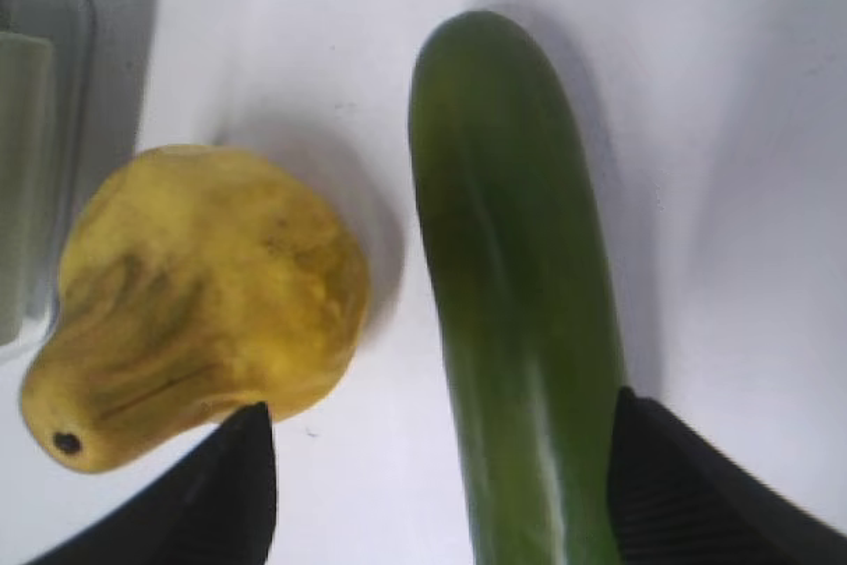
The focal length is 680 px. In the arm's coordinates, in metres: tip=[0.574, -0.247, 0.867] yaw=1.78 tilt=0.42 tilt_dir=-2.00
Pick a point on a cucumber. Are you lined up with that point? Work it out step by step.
Cucumber: pixel (516, 339)
Spot straight below the gripper: (488, 390)
Offset right in the image ~ 0.007 m
Offset up in the image ~ 0.012 m
Image right, in the arm's axes = (cos(yaw), sin(yaw)) = (cos(1.78), sin(1.78)) = (-0.208, 0.978)
Image up, in the arm's axes = (-sin(yaw), cos(yaw)) = (-0.978, -0.208)
Move = offset right * image right + offset up * image up = 0.007 * (-0.208, 0.978) + 0.012 * (-0.978, -0.208) = (-0.013, 0.004) m
New position = tip + move = (0.574, -0.247) + (-0.013, 0.004) = (0.561, -0.243) m
Distance to move = sqrt((-0.013)**2 + 0.004**2) = 0.014 m
Lined up (within 0.02 m)? 0.014 < 0.02, so yes
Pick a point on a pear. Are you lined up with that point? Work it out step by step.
Pear: pixel (211, 310)
Spot straight below the gripper: (488, 390)
Offset right in the image ~ -0.055 m
Offset up in the image ~ 0.018 m
Image right, in the arm's axes = (cos(yaw), sin(yaw)) = (cos(1.78), sin(1.78)) = (-0.208, 0.978)
Image up, in the arm's axes = (-sin(yaw), cos(yaw)) = (-0.978, -0.208)
Move = offset right * image right + offset up * image up = -0.055 * (-0.208, 0.978) + 0.018 * (-0.978, -0.208) = (-0.006, -0.058) m
New position = tip + move = (0.574, -0.247) + (-0.006, -0.058) = (0.568, -0.305) m
Distance to move = sqrt((-0.006)**2 + (-0.058)**2) = 0.058 m
Lined up (within 0.02 m)? 0.058 >= 0.02, so no
